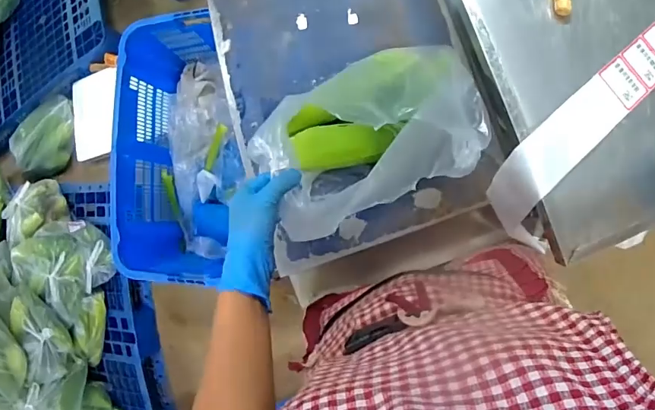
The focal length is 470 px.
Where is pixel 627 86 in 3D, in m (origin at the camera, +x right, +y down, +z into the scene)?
(0.409, -0.158, 0.535)

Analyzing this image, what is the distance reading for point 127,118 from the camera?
121.3cm

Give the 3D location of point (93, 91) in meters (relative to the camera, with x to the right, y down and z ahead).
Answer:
(-0.845, -0.347, 1.467)

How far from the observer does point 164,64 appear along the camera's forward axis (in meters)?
1.38

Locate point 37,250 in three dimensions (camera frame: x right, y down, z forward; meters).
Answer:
(-0.914, 0.172, 1.239)

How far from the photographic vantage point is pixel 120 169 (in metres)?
1.19

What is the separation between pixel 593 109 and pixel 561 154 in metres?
0.08

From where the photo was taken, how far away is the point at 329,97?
637mm

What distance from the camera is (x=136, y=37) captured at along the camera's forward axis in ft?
4.08

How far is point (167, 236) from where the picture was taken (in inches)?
55.55

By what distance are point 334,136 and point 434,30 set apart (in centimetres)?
29.6

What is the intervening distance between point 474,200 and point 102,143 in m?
1.26

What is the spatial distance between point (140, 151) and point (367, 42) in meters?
0.78

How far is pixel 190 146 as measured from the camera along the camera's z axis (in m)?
1.37

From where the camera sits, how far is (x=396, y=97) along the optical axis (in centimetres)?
65.5

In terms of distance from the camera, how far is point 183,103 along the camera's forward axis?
4.569 feet
